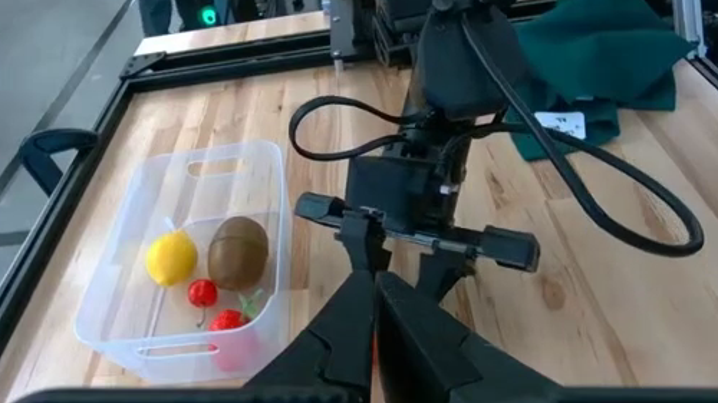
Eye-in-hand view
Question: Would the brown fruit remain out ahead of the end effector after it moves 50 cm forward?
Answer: No.

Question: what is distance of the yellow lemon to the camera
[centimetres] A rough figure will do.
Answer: 42 cm.

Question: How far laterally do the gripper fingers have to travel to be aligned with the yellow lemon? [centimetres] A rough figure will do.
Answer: 16 cm to the left.

